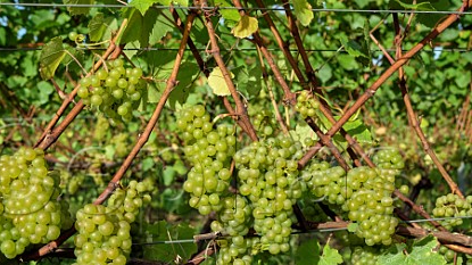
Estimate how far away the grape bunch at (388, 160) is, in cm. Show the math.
Opposite edges: (372, 160), (404, 160)
Actual span ≈ 4.6 cm
Span in the image = 404 − 372 = 32 px
Focal length ≈ 1240 px
Distance = focal length × actual span ÷ span in the image = 1240 × 4.6 ÷ 32 = 178.2 cm
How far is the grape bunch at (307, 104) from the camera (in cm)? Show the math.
Opposite edges: (306, 90), (306, 118)
Actual span ≈ 4.0 cm
Span in the image = 118 − 90 = 28 px
Distance = focal length × actual span ÷ span in the image = 1240 × 4.0 ÷ 28 = 177.1 cm
